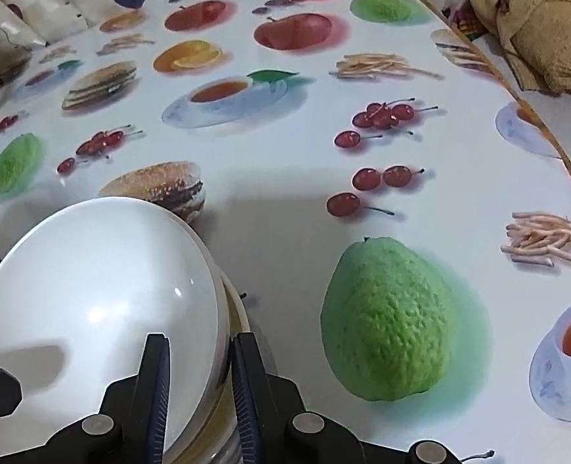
Find the distance between pixel (14,295) and the camera. (Unit: cm) Digits only.
14.4
Need depth of pixel (396,205) from the camera. (Unit: cm) Digits only.
24.1
Can you measure pixel (14,295) to pixel (409,459) in cm? Digits only.
16.2
Give the 3D distance separating pixel (267,248) and pixel (395,46). (Unit: cm) Digits only.
23.6
